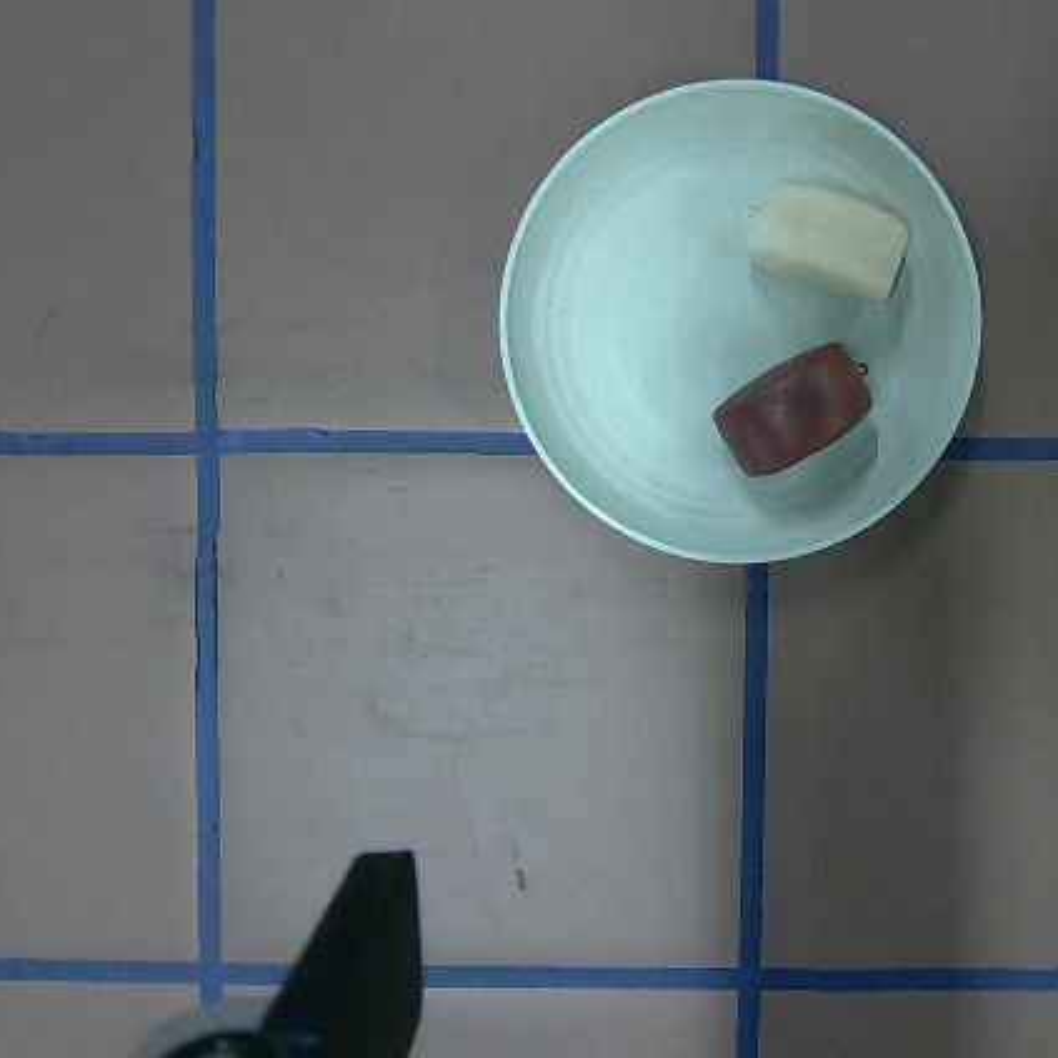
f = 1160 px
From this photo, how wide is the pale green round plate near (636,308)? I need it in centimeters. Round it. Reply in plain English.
Edge to edge, the pale green round plate near (636,308) spans 20 cm.
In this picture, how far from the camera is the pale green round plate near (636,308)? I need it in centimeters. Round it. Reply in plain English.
Measured from the camera, the pale green round plate near (636,308) is 50 cm away.
